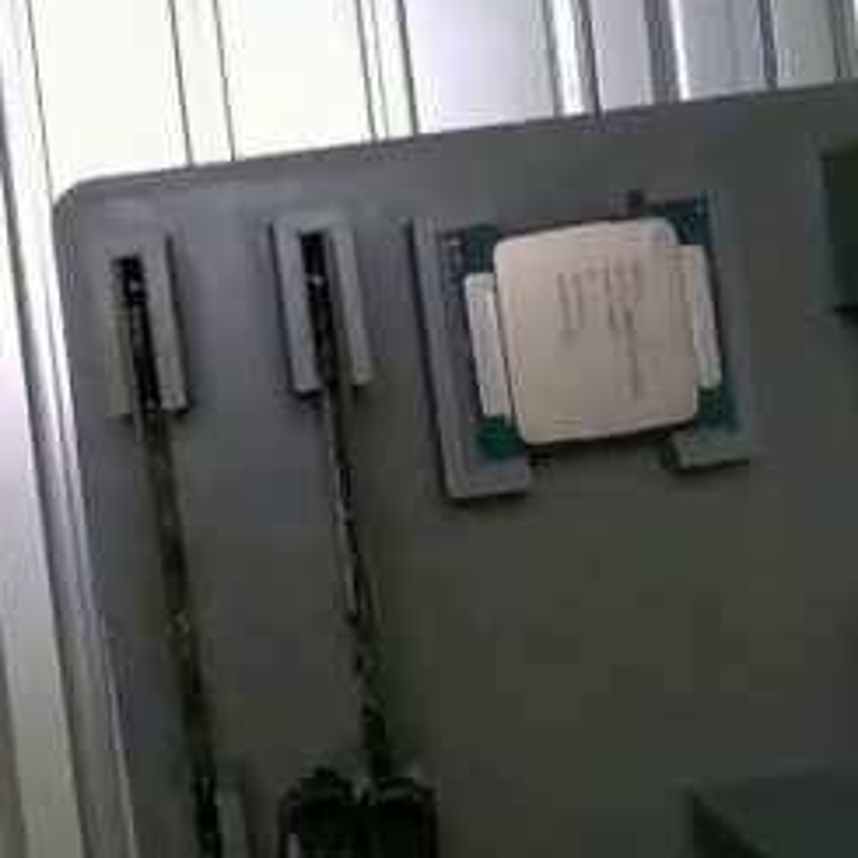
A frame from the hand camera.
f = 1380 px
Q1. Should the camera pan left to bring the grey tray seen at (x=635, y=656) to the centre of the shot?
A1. no

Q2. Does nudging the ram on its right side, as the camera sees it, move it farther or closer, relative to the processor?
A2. farther

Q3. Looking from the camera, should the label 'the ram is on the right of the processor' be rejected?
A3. yes

